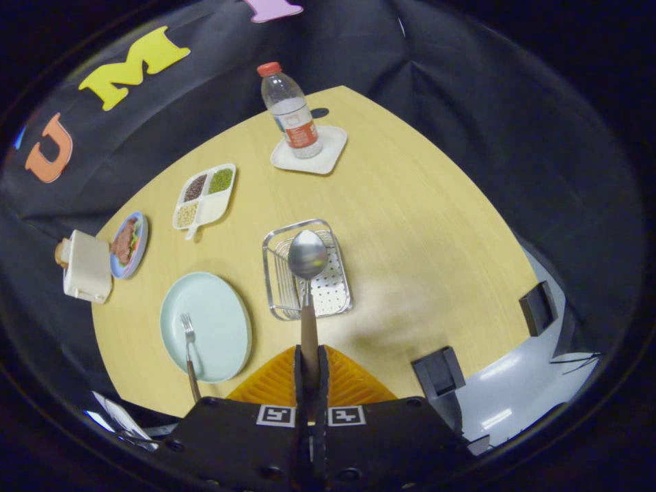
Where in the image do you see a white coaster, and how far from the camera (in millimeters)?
(326, 158), 366 millimeters

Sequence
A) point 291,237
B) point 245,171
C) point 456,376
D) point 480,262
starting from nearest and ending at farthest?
point 456,376, point 480,262, point 291,237, point 245,171

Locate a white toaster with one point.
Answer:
[85,266]

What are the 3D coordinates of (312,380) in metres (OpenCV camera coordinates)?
(-0.008, 0.085, 0.099)

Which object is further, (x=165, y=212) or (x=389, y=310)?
(x=165, y=212)

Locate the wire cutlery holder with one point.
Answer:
(275, 243)

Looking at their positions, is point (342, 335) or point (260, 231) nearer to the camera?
point (342, 335)

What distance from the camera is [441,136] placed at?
0.741 m

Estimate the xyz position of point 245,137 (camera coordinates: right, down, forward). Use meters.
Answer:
(-0.210, -0.326, 0.479)

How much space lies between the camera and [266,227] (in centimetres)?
34.2

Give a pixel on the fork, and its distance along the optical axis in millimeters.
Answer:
(190, 348), 275 millimeters

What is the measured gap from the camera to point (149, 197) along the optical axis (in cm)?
49.3

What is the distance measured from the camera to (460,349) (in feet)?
0.680

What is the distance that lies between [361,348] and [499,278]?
0.217m

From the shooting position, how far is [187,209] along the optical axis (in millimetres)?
390

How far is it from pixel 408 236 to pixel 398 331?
0.467 ft

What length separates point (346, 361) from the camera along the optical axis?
11.2 cm

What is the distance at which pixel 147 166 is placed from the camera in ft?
1.814

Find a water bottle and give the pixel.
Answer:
[291,113]

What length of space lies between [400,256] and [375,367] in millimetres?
166

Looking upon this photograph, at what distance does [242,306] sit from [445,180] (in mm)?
378

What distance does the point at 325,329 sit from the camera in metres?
0.259

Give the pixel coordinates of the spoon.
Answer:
(307,274)
